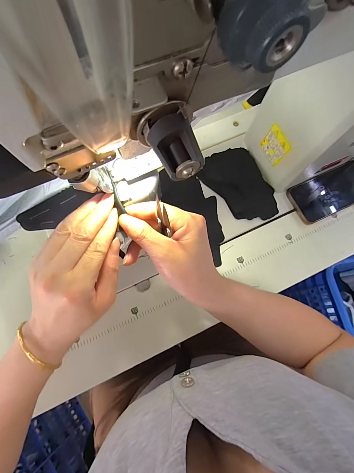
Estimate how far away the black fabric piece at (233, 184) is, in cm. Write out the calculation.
Opposite edges: (215, 153), (265, 220)
Actual size ≈ 15.3 cm
Size in pixels = √((265 − 215)² + (220 − 153)²) = 84 px
Focal length ≈ 230 px
Distance = focal length × actual size ÷ size in pixels = 230 × 15.3 ÷ 84 = 41.9 cm
